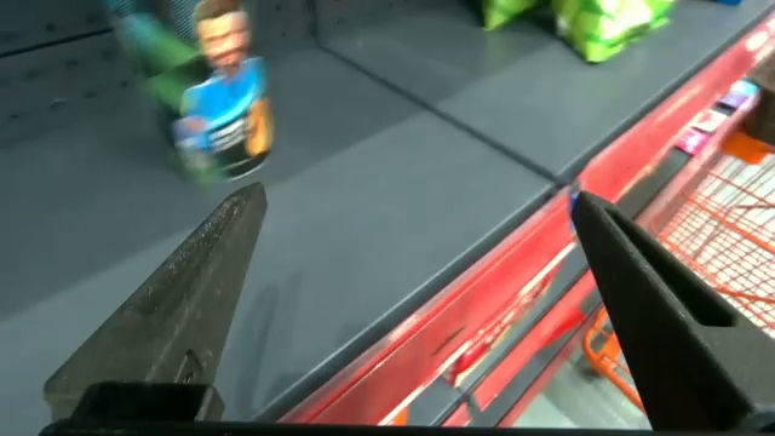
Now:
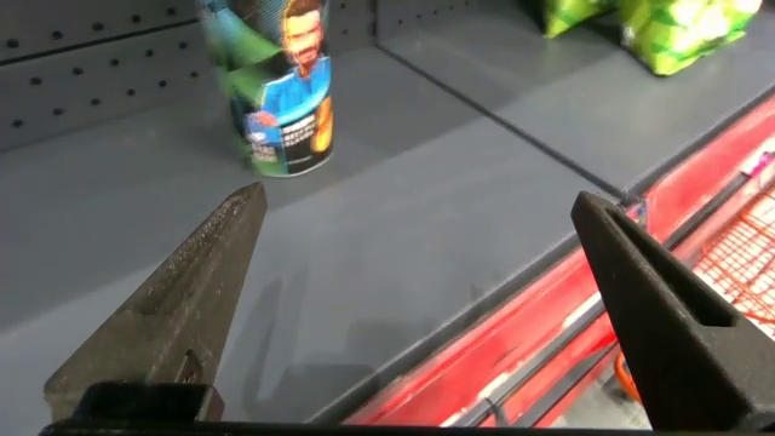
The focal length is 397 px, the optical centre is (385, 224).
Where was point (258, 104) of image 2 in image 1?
[183, 110]
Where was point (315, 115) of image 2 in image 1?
[246, 118]
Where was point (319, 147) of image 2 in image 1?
[254, 149]
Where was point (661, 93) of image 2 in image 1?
[592, 79]
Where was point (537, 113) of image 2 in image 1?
[475, 104]
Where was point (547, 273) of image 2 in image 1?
[484, 259]
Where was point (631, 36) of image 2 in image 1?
[564, 27]
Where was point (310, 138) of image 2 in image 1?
[244, 141]
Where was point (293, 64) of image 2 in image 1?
[214, 68]
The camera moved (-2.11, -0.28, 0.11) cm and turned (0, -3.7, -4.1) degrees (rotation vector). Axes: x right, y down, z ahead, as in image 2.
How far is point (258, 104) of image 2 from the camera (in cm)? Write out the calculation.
In image 1: (183, 110)
Lens distortion: small
Without the rotation = (183, 110) rotated by (0, 3.7, 4.1) degrees = (223, 100)
Shift in x = 223 - 258 = -35 px
Pixels from centre = 223 - 385 = -162 px
Depth = (focal length * move right - pixels from centre * move ahead) / shift = (397 * (-2.11) - (-162) * 0.11) / (-35) = (-837.67 - (-17.82)) / (-35) = -819.85 / (-35) = 23.4 cm
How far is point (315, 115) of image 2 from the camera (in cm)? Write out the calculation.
In image 1: (246, 118)
Lens distortion: small
Without the rotation = (246, 118) rotated by (0, 3.7, 4.1) degrees = (282, 111)
Shift in x = 282 - 315 = -33 px
Pixels from centre = 282 - 385 = -103 px
Depth = (focal length * move right - pixels from centre * move ahead) / shift = (397 * (-2.11) - (-103) * 0.11) / (-33) = (-837.67 - (-11.33)) / (-33) = -826.34 / (-33) = 25.0 cm
